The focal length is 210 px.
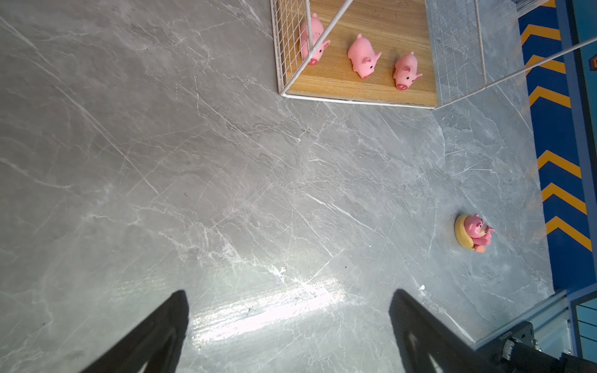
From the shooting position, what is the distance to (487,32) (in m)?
0.484

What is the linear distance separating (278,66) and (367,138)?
161 mm

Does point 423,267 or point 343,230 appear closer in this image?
point 343,230

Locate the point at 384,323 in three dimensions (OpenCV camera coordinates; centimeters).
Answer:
(13.8, 19.3, 30.6)

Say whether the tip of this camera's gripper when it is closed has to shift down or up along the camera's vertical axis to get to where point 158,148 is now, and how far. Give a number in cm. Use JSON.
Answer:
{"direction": "up", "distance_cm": 8.3}

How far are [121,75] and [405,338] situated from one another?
0.288 meters

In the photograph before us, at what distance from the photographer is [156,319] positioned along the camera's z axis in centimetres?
7.4

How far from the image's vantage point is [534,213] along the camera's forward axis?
1.663ft

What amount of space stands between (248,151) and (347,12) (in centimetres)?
24.4

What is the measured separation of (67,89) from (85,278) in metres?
0.157

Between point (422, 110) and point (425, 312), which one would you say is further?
point (422, 110)

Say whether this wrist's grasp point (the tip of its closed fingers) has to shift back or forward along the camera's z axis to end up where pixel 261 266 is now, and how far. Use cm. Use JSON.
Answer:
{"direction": "forward", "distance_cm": 14.8}

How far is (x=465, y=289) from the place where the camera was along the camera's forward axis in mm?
384

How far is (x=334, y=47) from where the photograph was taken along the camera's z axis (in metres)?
0.289

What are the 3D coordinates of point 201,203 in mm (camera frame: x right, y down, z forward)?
(-95, 20, 223)

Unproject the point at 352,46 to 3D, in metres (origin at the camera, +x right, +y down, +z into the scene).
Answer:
(0.084, -0.172, 0.284)

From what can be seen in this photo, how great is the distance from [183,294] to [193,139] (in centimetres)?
17.1

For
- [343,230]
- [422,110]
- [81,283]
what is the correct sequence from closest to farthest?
[81,283]
[343,230]
[422,110]

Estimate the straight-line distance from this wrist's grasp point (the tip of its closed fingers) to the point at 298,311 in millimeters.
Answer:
189

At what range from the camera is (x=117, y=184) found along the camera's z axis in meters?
0.196

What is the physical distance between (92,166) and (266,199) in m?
0.166

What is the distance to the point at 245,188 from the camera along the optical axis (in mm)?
242

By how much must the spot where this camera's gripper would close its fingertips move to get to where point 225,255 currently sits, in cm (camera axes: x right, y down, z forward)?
(-7.0, 2.3, 13.4)

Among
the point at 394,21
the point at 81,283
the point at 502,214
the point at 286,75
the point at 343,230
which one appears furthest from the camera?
the point at 502,214

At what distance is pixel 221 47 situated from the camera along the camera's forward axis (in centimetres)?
24.3

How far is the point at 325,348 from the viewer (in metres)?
0.266

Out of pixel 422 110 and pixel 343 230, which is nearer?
pixel 343 230
